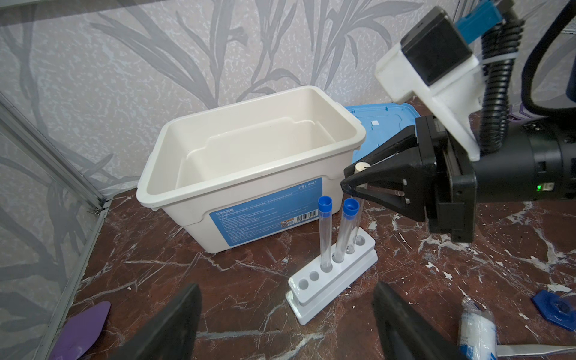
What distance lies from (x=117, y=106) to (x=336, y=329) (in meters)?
0.621

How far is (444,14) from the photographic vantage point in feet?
0.360

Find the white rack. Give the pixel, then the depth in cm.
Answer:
[333,280], 28.0 cm

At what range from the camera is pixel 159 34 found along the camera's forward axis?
0.435 metres

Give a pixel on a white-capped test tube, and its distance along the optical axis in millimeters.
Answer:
[361,166], 209 millimeters

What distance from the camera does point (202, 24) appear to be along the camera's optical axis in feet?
1.482

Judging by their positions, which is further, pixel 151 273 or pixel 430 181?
pixel 151 273

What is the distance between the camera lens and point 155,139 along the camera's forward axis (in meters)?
0.547

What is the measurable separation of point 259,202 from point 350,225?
0.471 feet

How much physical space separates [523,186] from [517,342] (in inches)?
9.50

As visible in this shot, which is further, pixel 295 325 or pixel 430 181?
pixel 295 325

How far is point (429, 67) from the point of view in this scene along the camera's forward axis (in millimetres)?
126

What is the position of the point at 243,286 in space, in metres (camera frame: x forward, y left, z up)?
(0.334, 0.072, -0.166)

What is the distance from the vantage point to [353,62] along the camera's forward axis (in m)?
0.630

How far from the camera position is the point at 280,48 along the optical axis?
53.6cm

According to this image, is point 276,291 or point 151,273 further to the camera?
point 151,273

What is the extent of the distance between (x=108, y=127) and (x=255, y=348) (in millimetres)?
561

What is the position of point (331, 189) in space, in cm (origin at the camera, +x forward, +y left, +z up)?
(34.8, -7.7, -1.7)

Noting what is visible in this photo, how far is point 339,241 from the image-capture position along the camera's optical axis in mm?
256
